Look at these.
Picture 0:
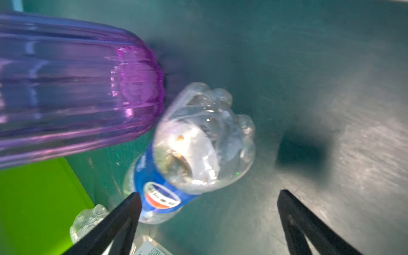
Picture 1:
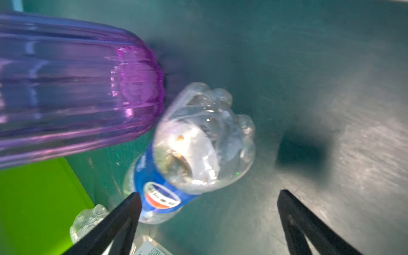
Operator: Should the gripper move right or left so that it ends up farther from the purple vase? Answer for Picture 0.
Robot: right
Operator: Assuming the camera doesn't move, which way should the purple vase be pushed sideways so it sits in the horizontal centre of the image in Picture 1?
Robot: right
